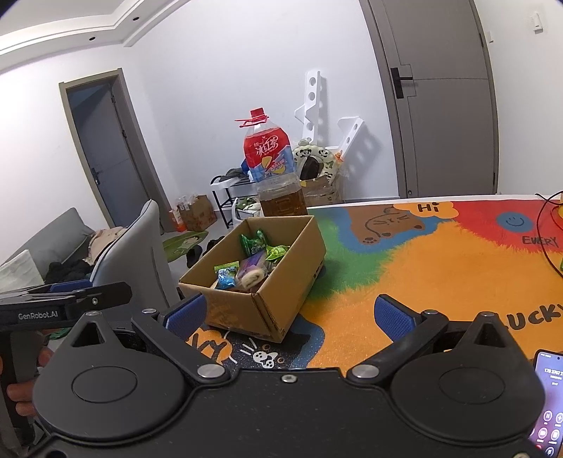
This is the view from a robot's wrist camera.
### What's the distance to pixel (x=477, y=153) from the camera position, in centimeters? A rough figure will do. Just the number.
153

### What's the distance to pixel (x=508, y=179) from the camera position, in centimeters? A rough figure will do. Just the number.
132

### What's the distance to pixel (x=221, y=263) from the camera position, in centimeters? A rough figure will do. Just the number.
45

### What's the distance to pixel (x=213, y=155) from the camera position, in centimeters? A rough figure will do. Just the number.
238

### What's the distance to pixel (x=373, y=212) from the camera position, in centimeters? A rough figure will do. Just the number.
60

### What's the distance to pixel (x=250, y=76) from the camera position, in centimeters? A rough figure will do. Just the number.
185

